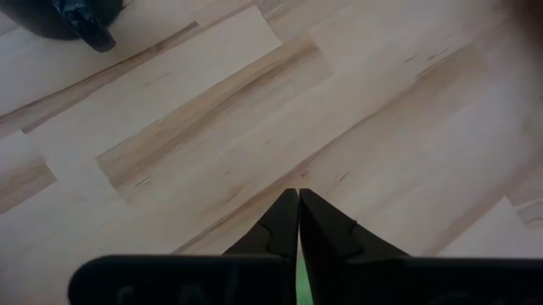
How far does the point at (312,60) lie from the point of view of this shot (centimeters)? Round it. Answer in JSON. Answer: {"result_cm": 24}
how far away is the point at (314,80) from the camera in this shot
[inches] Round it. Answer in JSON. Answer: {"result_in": 9}
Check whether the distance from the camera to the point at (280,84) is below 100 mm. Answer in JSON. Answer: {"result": false}
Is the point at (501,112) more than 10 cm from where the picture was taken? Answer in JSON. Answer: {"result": true}
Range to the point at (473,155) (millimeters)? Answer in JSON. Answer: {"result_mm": 262}
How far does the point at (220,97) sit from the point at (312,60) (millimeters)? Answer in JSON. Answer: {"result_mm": 88}
